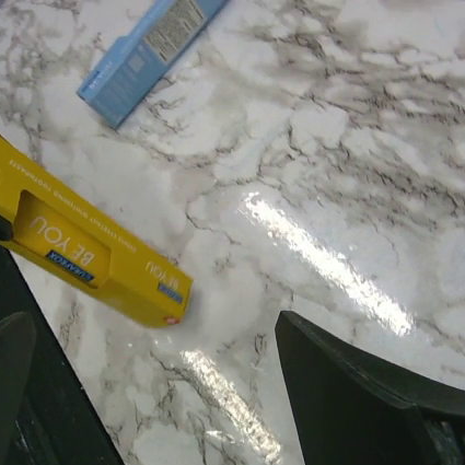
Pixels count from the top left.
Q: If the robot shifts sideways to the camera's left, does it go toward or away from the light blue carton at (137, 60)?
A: toward
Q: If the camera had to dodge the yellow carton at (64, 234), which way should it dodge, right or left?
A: right
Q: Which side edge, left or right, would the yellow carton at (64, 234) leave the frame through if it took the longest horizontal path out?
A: right
